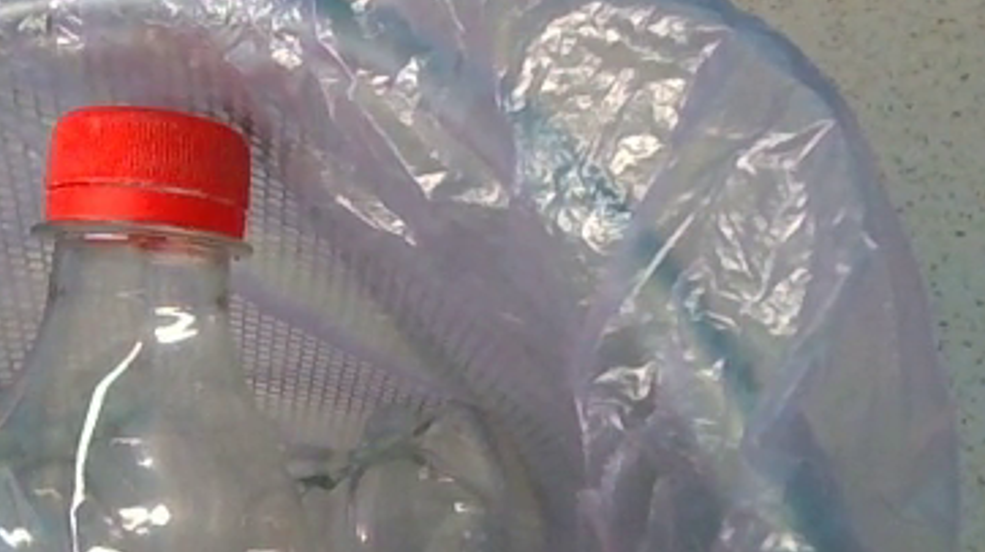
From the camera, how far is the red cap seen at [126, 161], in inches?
6.1 in or so.
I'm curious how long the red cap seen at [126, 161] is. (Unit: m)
Best guess, 0.029 m.
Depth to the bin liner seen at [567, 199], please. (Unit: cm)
Estimated at 9.4 cm.
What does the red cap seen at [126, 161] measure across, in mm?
Maybe 16 mm.
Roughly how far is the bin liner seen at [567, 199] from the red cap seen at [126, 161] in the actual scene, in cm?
8.7 cm or so.
